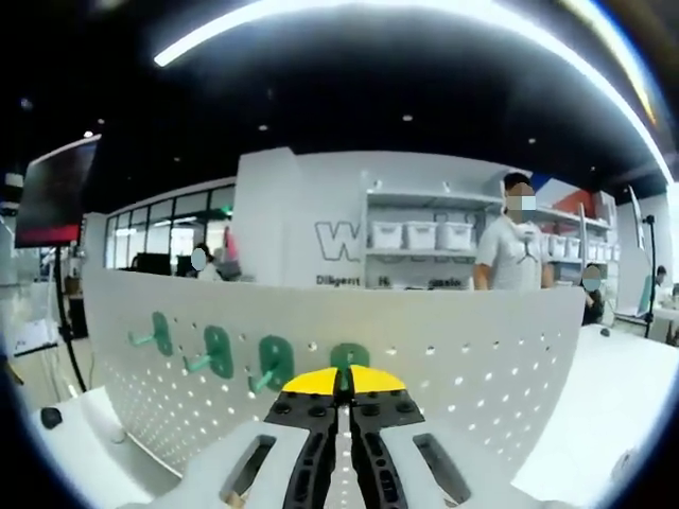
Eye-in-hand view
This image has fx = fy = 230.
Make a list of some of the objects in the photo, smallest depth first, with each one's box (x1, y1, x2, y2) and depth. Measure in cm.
1. green plastic hook: [331, 344, 370, 390], 13.7 cm
2. white storage bin: [438, 222, 473, 250], 188.0 cm
3. white storage bin: [405, 222, 437, 250], 198.0 cm
4. white storage bin: [372, 222, 403, 249], 200.9 cm
5. metal shelf: [367, 190, 610, 231], 209.4 cm

